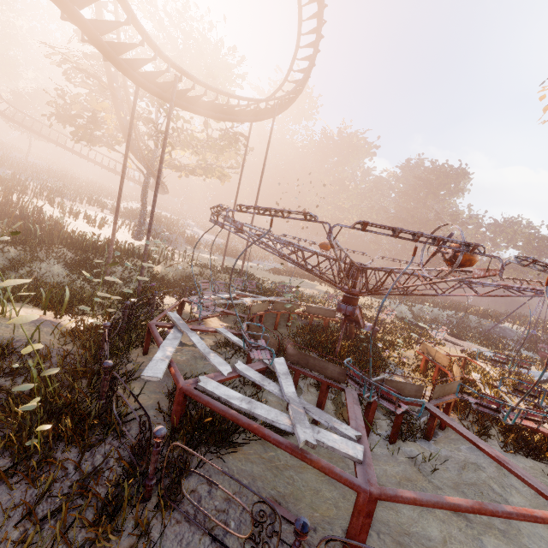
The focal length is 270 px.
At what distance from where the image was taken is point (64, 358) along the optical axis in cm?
629

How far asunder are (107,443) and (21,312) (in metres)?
6.58

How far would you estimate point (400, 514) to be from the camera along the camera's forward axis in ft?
14.3

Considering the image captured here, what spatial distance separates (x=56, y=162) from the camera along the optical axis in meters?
61.3

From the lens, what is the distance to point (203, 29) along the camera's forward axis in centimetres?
2134

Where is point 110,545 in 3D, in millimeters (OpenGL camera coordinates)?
(-1795, -2977, -3000)

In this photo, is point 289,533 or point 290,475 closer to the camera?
point 289,533

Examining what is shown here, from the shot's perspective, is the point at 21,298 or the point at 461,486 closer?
the point at 461,486

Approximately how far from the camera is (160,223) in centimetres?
3569

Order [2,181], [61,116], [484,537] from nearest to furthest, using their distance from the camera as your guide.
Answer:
[484,537] < [61,116] < [2,181]

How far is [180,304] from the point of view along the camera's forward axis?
34.0 feet

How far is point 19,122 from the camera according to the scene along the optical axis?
111 feet

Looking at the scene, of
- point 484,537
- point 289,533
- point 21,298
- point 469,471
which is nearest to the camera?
point 289,533

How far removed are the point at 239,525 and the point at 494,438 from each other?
659 centimetres

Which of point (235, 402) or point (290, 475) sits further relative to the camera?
point (290, 475)

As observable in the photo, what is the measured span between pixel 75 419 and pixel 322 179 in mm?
62303

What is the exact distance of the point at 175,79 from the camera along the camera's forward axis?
37.4ft

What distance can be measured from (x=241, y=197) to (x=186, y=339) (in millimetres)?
62776

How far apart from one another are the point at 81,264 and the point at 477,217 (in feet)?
217

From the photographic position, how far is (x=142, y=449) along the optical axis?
3.81 meters

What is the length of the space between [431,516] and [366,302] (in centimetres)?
1752

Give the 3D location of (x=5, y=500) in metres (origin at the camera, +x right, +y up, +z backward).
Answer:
(-3.14, -2.65, -3.21)

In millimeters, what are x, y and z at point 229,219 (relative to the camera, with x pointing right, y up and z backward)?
(-974, 1201, -6051)
